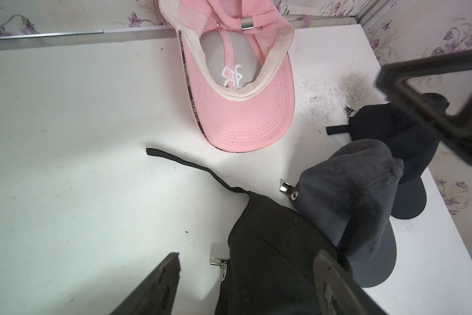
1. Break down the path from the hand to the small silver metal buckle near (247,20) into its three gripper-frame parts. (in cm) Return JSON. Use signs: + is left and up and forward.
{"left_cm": 0.2, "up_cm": 14.5, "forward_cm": 31.1}
